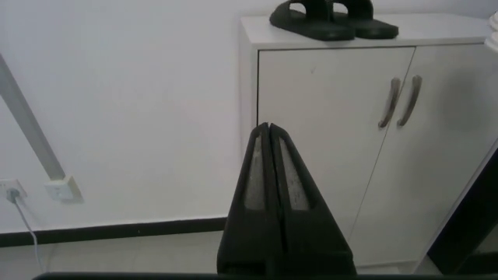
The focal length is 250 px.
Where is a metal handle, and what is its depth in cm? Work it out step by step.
Location: (394, 82)
Edges: (383, 127), (398, 79)
Size in the image = sqrt((398 - 383)^2 + (127 - 79)^2) = 50 px
True size: about 7.8 cm
Depth = focal length * true size / size in the image = 250 * 7.8 / 50 = 39.0 cm
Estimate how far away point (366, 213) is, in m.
0.54
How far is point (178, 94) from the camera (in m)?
0.61
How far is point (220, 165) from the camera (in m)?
0.73
